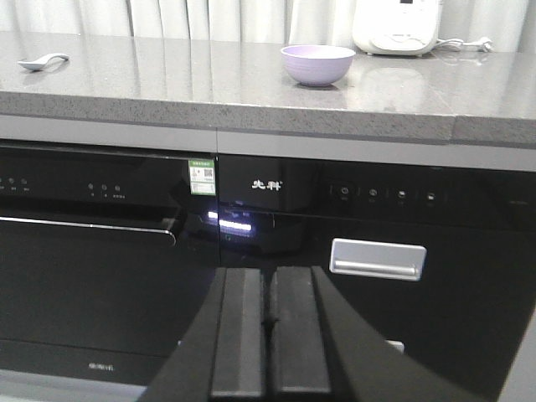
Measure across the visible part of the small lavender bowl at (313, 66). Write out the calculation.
True size ≈ 11.7 cm
Edge pixels: (284, 66), (350, 66)
Size in the image = 350 - 284 = 66 px
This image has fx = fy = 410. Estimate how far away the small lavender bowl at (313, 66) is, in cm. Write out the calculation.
Depth = focal length × true size / size in the image = 410 × 11.7 / 66 = 72.7 cm
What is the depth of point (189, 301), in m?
0.852
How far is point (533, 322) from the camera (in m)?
0.788
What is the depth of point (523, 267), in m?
0.737
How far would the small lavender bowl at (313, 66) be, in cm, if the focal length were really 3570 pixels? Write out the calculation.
Depth = focal length × true size / size in the image = 3570 × 11.7 / 66 = 632.9 cm
